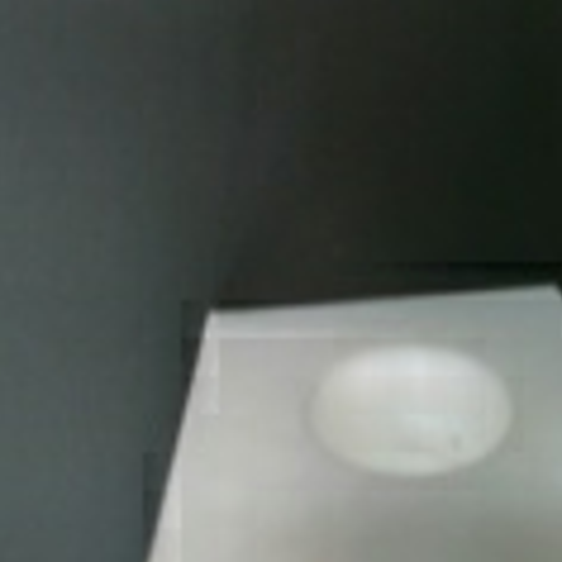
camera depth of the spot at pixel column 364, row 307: 11.8 cm.
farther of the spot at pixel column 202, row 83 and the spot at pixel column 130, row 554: The spot at pixel column 130, row 554.
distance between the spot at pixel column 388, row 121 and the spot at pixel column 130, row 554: 6.3 cm.
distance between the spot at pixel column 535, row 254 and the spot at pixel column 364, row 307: 2.8 cm.
